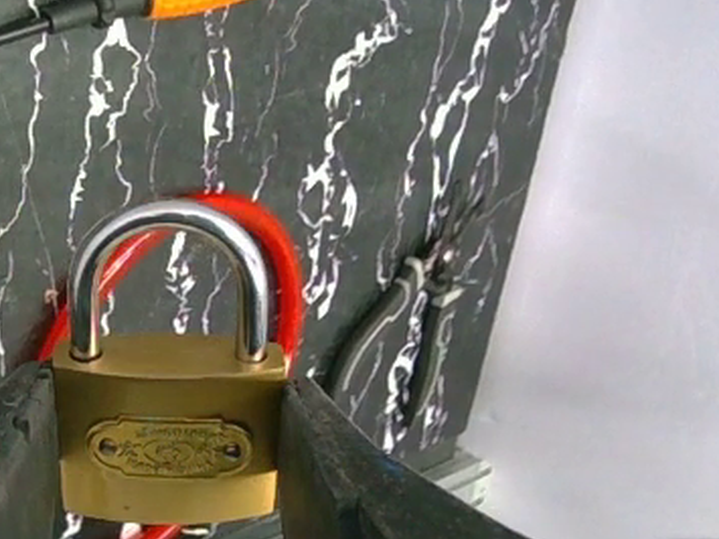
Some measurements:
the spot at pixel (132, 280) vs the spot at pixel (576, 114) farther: the spot at pixel (576, 114)
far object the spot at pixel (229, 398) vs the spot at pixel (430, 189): the spot at pixel (430, 189)
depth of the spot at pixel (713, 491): 65.6 cm
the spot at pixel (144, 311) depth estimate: 39.9 cm
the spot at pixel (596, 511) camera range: 70.6 cm
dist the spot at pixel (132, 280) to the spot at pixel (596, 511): 45.9 cm
